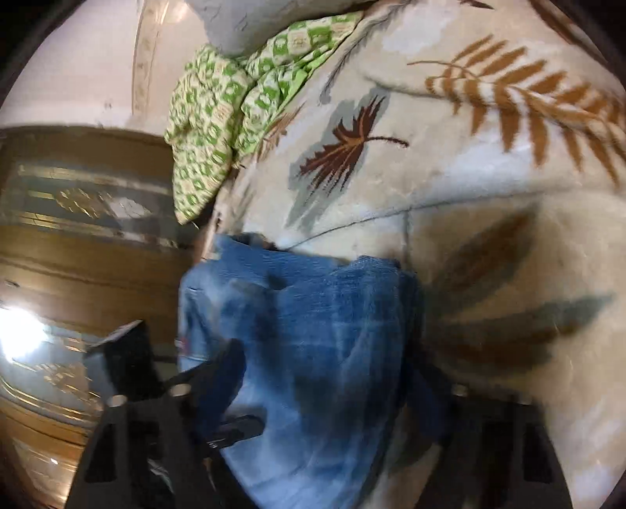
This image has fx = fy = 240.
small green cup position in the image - no small green cup in this image
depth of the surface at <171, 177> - 957 mm
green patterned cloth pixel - <234, 102>
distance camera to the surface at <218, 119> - 356 mm
